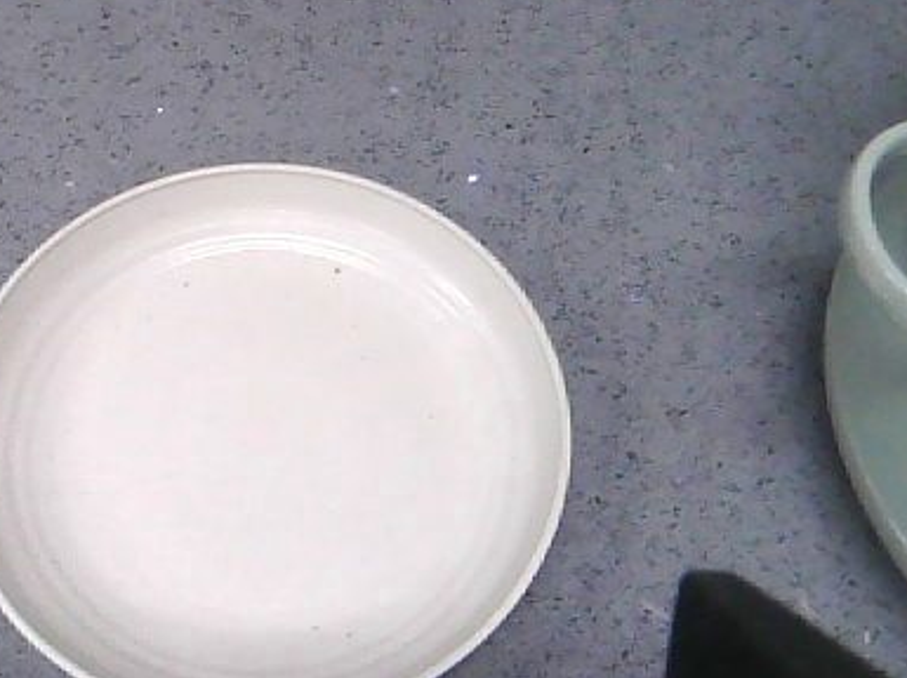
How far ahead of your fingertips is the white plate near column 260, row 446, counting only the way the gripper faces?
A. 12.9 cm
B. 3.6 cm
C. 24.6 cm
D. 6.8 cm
C. 24.6 cm
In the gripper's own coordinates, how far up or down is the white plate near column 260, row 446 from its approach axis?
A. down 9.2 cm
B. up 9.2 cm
A. down 9.2 cm
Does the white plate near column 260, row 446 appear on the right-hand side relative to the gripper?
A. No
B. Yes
A. No
